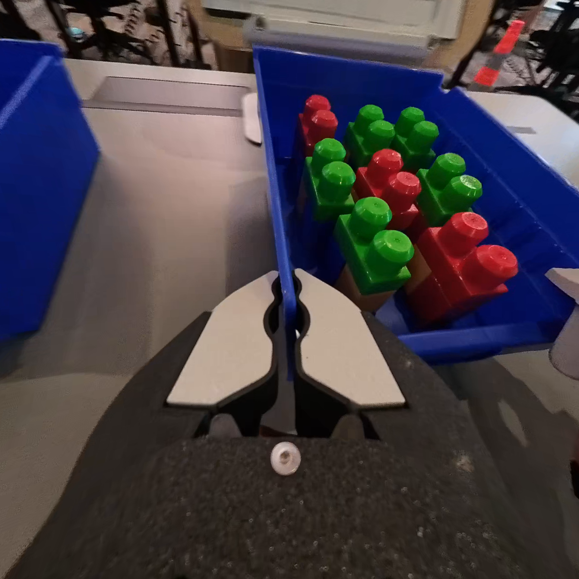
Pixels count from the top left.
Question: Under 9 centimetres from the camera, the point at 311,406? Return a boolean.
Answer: true

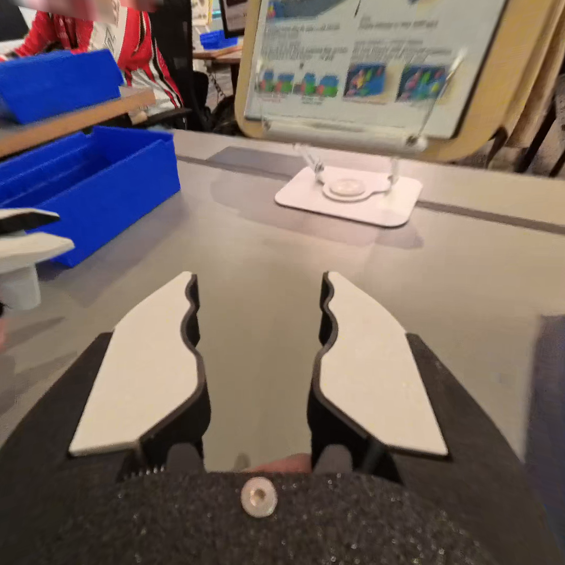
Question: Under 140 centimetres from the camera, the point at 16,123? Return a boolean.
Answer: true

